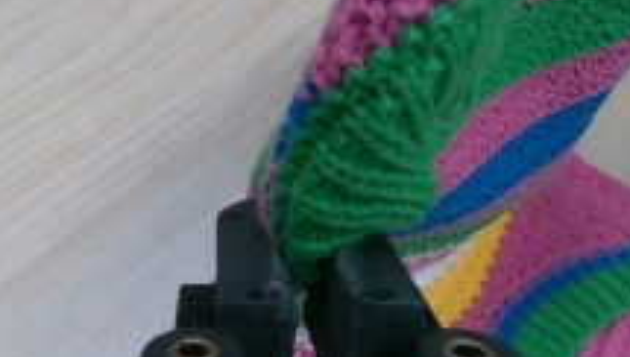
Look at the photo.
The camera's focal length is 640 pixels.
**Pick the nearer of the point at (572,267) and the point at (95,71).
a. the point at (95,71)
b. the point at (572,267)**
b

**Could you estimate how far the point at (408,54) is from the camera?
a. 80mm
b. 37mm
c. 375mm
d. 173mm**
a

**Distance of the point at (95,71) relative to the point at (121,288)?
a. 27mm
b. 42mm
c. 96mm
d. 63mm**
c

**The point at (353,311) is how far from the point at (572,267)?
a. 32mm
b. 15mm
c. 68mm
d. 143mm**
d

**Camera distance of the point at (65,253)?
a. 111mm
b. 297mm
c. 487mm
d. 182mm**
d

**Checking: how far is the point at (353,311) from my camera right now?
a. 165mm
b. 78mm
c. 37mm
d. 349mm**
b

